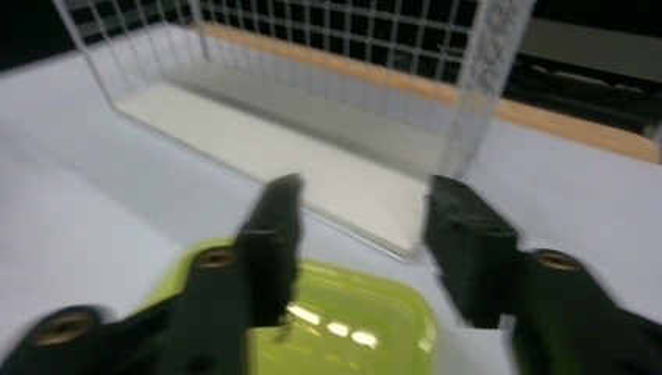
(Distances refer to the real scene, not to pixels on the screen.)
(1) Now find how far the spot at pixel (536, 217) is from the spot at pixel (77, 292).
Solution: approx 36.6 centimetres
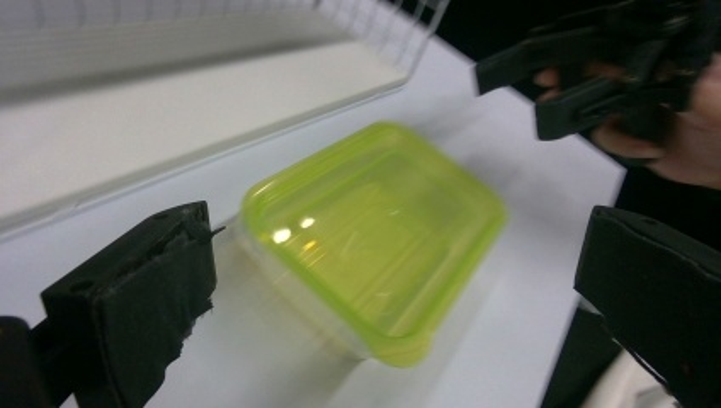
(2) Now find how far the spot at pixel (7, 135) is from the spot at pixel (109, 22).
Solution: approx 14.4 centimetres
